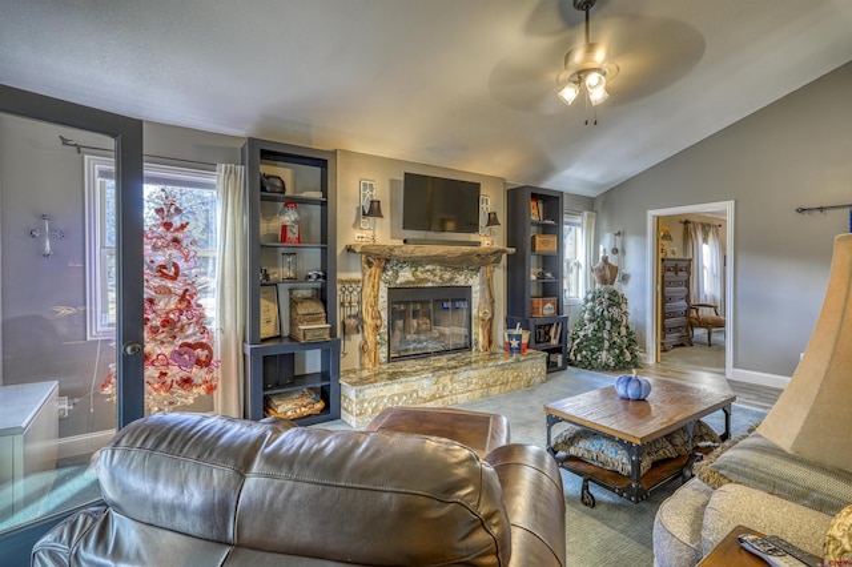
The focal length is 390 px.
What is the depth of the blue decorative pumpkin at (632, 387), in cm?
252.5
